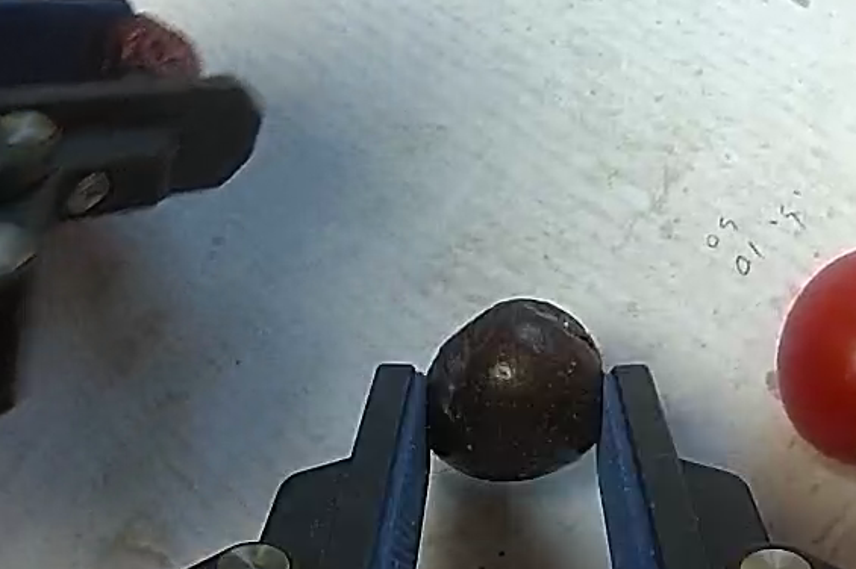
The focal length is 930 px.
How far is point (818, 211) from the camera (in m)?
0.154
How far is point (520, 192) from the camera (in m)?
0.162
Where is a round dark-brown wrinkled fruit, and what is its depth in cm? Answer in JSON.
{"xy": [512, 388], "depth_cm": 11.2}
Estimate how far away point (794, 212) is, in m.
0.155
